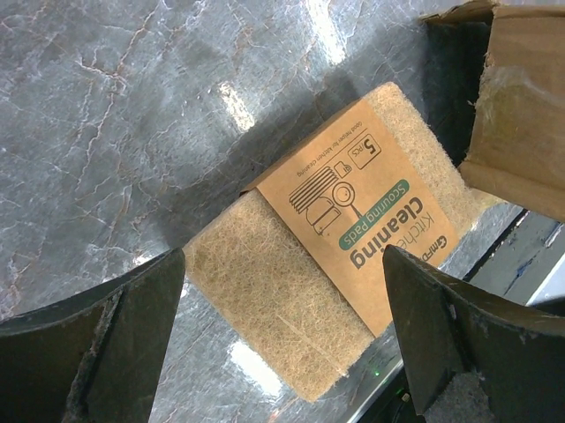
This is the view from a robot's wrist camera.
Find any pack and give the pixel. Return JSON.
Answer:
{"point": [282, 352]}
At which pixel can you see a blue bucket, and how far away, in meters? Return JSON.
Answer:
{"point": null, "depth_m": null}
